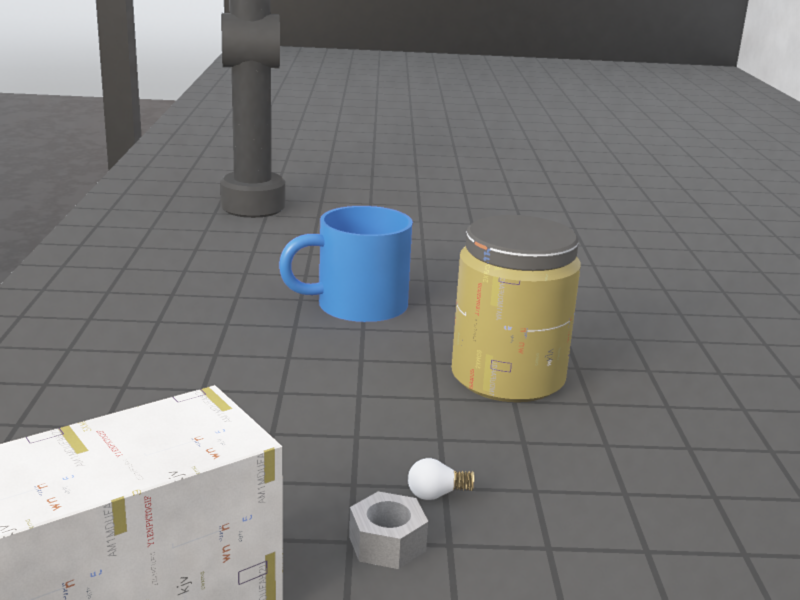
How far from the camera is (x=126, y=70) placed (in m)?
2.76

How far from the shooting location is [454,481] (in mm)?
579

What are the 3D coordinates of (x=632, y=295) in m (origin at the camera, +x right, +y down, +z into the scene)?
(0.214, -0.004, 0.896)

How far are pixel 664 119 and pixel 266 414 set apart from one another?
1122mm

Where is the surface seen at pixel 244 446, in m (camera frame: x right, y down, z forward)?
(-0.072, 0.068, 0.451)

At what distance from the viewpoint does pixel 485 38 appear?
2077 mm

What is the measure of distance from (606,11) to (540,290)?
1.56m

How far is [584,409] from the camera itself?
696mm

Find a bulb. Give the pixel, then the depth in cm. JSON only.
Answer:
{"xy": [437, 479], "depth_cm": 57.4}

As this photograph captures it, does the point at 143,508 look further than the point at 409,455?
No

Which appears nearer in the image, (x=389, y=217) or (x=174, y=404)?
(x=174, y=404)

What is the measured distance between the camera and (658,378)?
74.6cm

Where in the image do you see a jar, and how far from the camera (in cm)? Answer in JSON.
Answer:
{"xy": [515, 307], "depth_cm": 66.5}

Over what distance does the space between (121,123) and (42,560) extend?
2581 millimetres

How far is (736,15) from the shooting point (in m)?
2.06

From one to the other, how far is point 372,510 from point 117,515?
0.17m

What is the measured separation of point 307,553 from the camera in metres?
0.54

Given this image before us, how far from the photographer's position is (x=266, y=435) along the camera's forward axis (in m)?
0.46

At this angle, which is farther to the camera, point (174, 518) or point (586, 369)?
point (586, 369)
